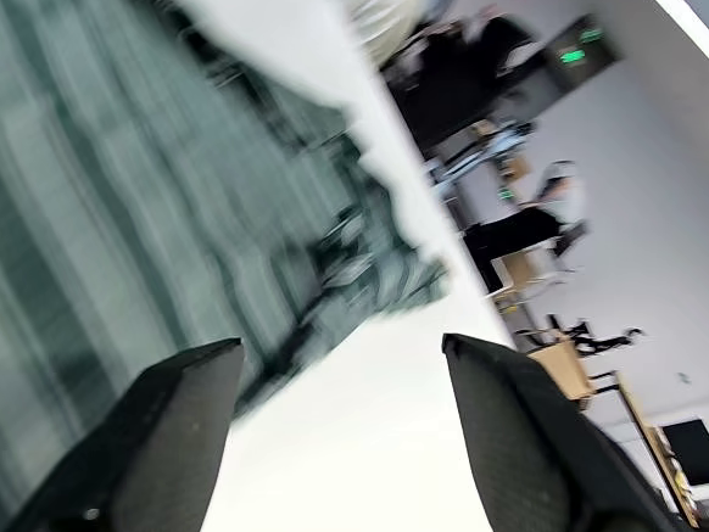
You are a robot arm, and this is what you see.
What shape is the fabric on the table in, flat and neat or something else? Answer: It's spread out in a broad sheet with uneven, rumpled edges and some raised folds.
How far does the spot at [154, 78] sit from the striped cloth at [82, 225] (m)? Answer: 0.129 meters
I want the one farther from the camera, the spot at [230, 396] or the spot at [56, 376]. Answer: The spot at [56, 376]
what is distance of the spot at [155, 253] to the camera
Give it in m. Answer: 0.170 meters
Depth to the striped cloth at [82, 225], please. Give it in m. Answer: 0.152 meters
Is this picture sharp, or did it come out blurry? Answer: It's quite blurry, with both the fabric and the background looking soft.
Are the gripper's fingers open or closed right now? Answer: They're open.
